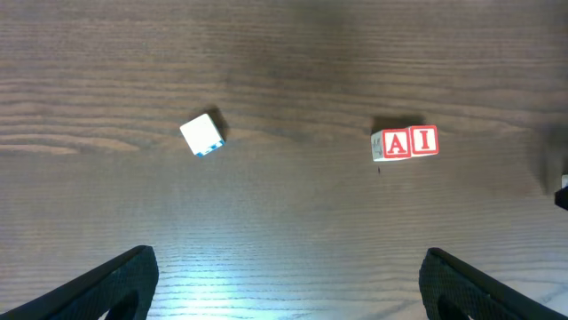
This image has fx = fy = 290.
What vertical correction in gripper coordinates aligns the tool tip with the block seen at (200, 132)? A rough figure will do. Down: 1 inch.
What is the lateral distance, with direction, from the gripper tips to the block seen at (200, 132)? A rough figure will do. Left: 3 inches.
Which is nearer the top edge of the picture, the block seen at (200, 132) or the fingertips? The block seen at (200, 132) is closer to the top edge than the fingertips.
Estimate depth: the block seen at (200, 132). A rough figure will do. Around 11 inches.
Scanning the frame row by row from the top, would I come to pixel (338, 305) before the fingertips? No.
